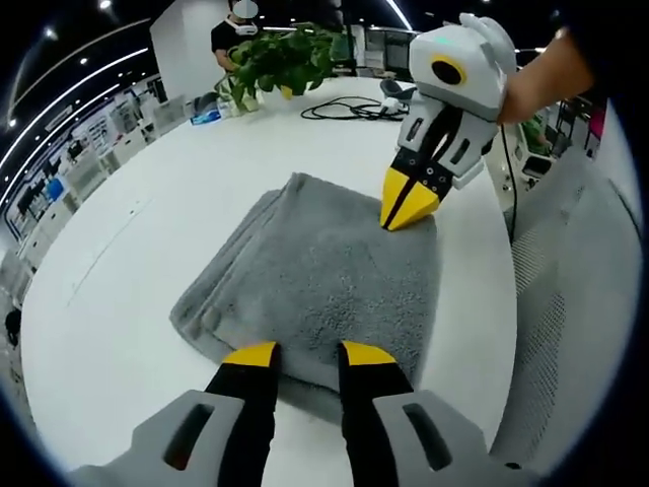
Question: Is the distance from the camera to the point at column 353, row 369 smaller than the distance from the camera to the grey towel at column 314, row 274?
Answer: Yes.

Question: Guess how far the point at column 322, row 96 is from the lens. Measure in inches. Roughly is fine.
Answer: 27 in.

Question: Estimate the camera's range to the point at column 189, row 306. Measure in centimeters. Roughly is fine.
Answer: 14 cm.

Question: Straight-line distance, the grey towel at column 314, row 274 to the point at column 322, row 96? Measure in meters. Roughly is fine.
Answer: 0.81 m.

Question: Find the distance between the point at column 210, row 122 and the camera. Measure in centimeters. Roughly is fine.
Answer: 64 cm.

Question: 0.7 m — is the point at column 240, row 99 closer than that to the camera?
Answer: Yes.

